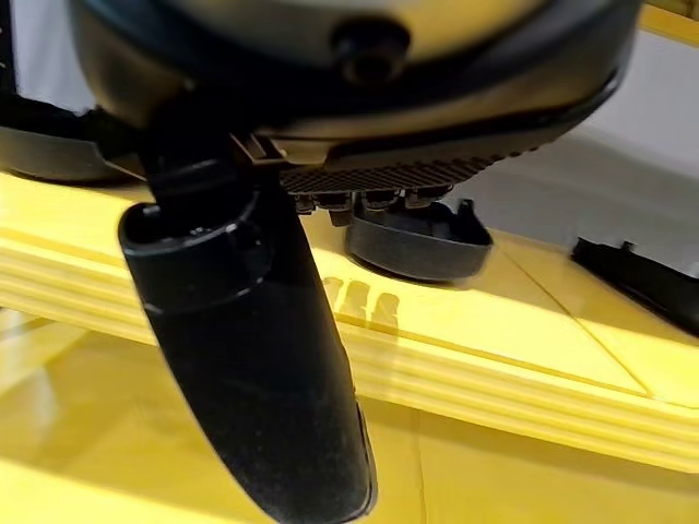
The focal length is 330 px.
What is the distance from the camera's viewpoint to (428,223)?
31.4cm

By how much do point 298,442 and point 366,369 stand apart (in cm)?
11.4

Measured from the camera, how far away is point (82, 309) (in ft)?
0.555

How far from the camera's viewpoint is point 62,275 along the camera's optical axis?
168 mm

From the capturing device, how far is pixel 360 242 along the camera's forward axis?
0.816 ft

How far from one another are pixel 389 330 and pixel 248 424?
0.127 meters

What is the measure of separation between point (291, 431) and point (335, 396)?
0.039ft

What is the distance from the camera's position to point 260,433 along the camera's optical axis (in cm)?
6.9

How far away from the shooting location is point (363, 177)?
0.074 m

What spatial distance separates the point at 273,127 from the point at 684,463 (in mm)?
271

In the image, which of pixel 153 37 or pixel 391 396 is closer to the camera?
pixel 153 37

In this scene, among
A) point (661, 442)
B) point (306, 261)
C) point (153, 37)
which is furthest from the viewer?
point (661, 442)

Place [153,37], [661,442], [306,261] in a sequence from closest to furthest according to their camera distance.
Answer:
1. [153,37]
2. [306,261]
3. [661,442]

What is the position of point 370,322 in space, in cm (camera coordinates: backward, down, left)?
(-18.7, 2.9, -1.3)

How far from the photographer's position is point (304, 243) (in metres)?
0.069

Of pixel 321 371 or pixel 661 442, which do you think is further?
pixel 661 442

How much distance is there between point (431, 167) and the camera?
0.069 metres

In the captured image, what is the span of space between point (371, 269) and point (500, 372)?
0.112m

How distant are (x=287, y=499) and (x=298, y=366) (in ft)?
0.122

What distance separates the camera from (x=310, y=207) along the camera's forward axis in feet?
0.347

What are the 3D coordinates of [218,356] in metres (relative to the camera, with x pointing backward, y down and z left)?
(-0.061, 0.016, 0.024)

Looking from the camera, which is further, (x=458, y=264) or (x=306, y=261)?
(x=458, y=264)

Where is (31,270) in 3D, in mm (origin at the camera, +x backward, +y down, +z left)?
(-169, -1, 164)
